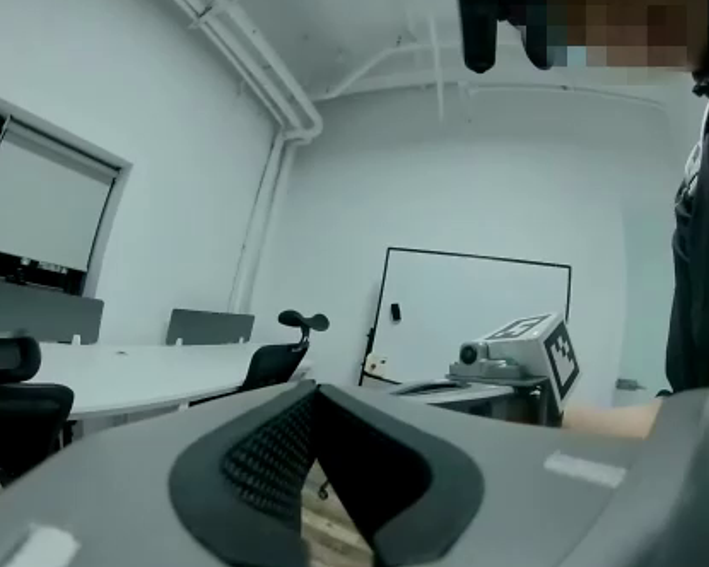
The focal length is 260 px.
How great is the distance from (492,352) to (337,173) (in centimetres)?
231.3

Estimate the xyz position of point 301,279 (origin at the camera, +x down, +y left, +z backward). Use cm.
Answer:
(-3.4, 45.3, -217.7)

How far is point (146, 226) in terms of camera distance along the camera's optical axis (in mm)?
1186

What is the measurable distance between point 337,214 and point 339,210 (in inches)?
1.34

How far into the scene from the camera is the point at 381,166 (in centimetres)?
215.3

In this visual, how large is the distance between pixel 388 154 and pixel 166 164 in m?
1.79

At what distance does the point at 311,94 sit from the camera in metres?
1.96

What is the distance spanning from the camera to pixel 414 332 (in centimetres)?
168.8

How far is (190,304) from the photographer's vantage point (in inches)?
63.00

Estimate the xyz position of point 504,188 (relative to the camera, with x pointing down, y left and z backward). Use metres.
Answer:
(-0.722, -1.214, -1.864)

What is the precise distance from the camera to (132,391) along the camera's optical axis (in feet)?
2.46

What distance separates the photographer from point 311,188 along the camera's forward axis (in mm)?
2291

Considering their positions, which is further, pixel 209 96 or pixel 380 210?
pixel 380 210

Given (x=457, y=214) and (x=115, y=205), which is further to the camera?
(x=457, y=214)

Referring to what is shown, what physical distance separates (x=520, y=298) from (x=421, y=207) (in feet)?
3.25

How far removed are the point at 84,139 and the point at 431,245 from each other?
231.3 cm

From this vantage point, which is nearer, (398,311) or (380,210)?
(398,311)

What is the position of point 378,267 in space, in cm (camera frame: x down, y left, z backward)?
(-12.7, -19.0, -204.0)

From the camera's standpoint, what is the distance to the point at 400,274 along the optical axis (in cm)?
176.9

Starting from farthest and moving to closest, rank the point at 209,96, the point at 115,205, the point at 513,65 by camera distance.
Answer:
the point at 513,65 → the point at 209,96 → the point at 115,205

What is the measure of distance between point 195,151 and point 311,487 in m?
2.44

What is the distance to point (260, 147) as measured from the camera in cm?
202.4

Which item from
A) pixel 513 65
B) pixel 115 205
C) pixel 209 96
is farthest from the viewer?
pixel 513 65
